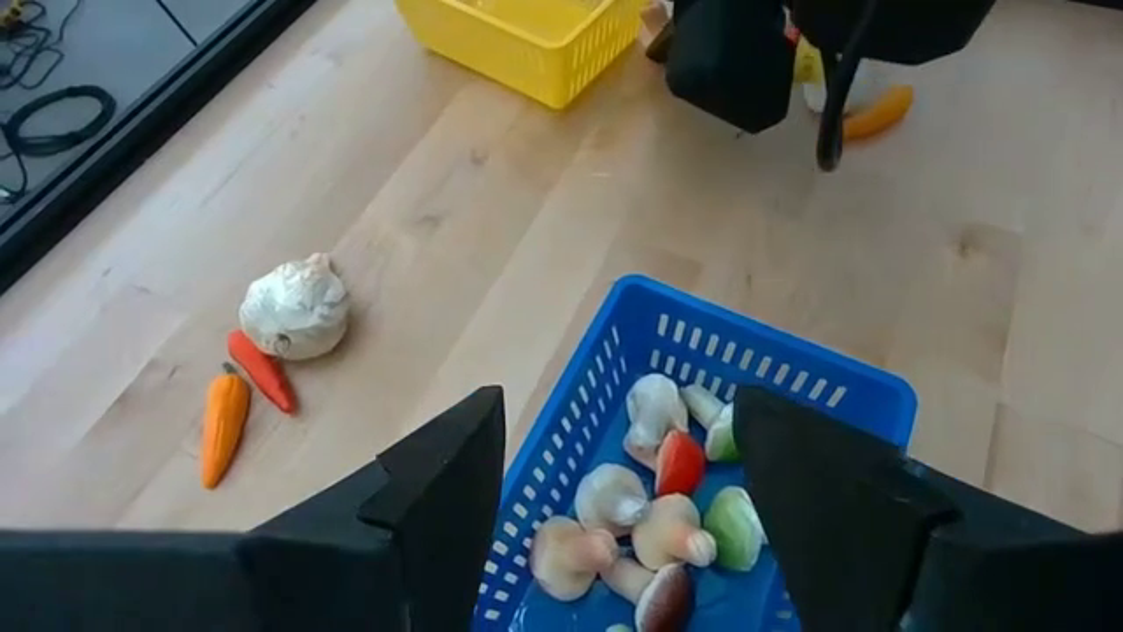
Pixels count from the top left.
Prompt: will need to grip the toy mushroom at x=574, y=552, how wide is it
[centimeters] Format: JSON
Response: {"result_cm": 2.6}

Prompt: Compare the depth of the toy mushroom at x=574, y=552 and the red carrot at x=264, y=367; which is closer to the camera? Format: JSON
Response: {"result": "toy mushroom"}

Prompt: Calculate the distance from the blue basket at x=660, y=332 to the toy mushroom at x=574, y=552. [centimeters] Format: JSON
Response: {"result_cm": 9.1}

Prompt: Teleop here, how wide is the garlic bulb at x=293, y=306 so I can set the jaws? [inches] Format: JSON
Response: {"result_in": 1.9}

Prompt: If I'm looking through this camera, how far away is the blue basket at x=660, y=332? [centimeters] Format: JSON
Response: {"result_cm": 23.4}

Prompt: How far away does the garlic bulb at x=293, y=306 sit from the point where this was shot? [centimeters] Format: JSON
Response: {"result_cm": 25.2}

